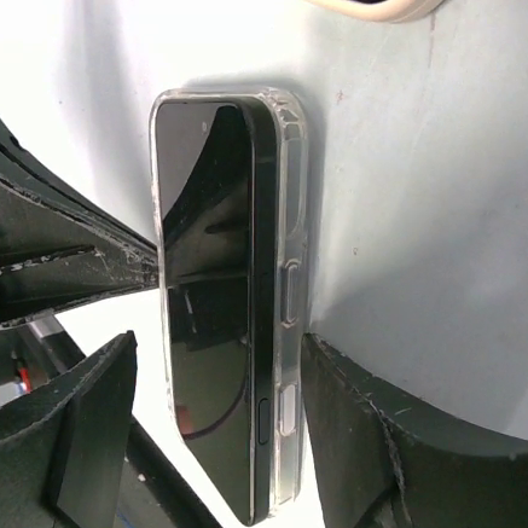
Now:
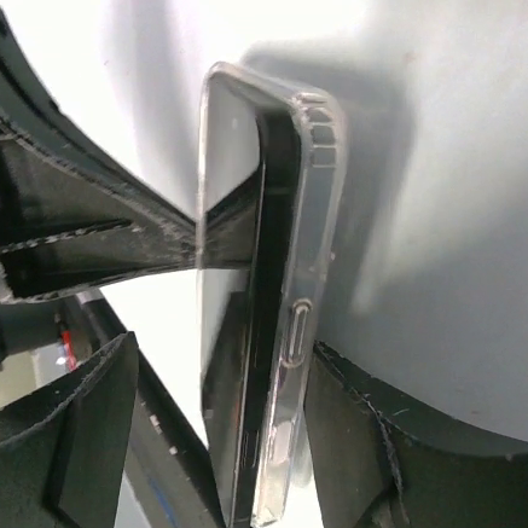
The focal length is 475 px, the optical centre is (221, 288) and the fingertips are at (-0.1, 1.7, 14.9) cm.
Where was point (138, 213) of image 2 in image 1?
[100, 238]
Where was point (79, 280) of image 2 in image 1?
[44, 306]
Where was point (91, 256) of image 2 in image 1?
[55, 282]
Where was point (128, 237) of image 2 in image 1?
[91, 261]
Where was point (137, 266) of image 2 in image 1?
[100, 289]
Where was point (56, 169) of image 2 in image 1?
[20, 199]
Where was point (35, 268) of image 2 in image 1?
[0, 297]
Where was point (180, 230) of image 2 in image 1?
[141, 252]
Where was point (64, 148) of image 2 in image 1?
[27, 179]
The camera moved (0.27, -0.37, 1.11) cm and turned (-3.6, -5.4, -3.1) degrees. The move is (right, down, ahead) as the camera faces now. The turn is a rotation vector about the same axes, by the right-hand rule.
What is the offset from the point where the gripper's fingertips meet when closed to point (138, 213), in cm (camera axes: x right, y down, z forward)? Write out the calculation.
In image 1: (100, 238)
Lens distortion: small
Without the rotation = (100, 238) rotated by (3.6, 5.4, 3.1) degrees = (149, 204)
Parallax in x = 149 - 138 = 11 px
Pixels from centre = 149 - 221 = -72 px
Depth = (focal length * move right - pixels from centre * move ahead) / parallax = (475 * 0.27 - (-72) * 1.11) / 11 = (128.25 - (-79.92)) / 11 = 208.17 / 11 = 18.9 cm
Right of the camera = (x - centre x) * depth / focal length = (138 - 221) * 18.9 / 475 = -3.3 cm
Down from the camera = (y - centre y) * depth / focal length = (213 - 288) * 18.9 / 475 = -3.0 cm
Offset = (right, down, depth) - fingertips = (-3.3, -3.0, 18.9) - (-0.1, 1.7, 14.9) = (-3.2, -4.7, 4.0) cm
If I closed now, would that point be between the fingertips? no
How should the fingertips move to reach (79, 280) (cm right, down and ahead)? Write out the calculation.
In image 1: (44, 306)
Lens distortion: small
Without the rotation = (44, 306) rotated by (3.6, 5.4, 3.1) degrees = (93, 268)
Parallax in x = 93 - 79 = 14 px
Pixels from centre = 93 - 221 = -128 px
Depth = (focal length * move right - pixels from centre * move ahead) / parallax = (475 * 0.27 - (-128) * 1.11) / 14 = (128.25 - (-142.08)) / 14 = 270.33 / 14 = 19.3 cm
Right of the camera = (x - centre x) * depth / focal length = (79 - 221) * 19.3 / 475 = -5.8 cm
Down from the camera = (y - centre y) * depth / focal length = (280 - 288) * 19.3 / 475 = -0.3 cm
Offset = (right, down, depth) - fingertips = (-5.8, -0.3, 19.3) - (-0.1, 1.7, 14.9) = (-5.7, -2.0, 4.4) cm
If I closed now, would that point be between the fingertips? no
